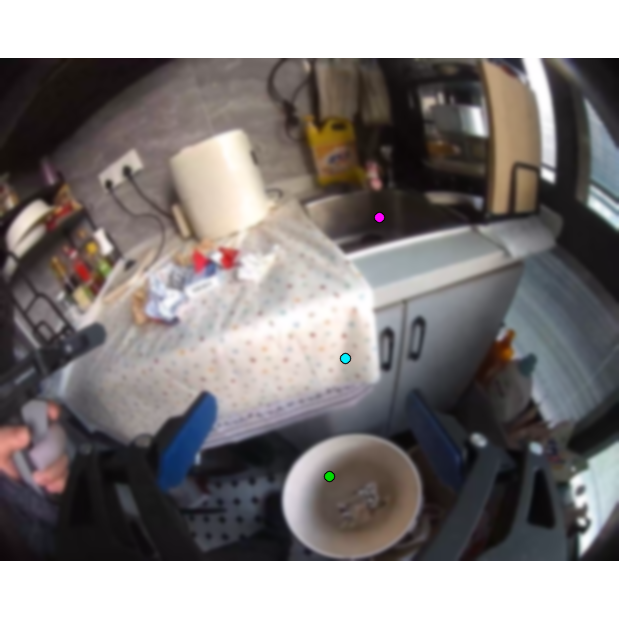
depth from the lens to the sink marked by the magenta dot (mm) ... 620
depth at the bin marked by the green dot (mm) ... 480
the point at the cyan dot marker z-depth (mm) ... 354
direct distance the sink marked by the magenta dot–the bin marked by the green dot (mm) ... 703
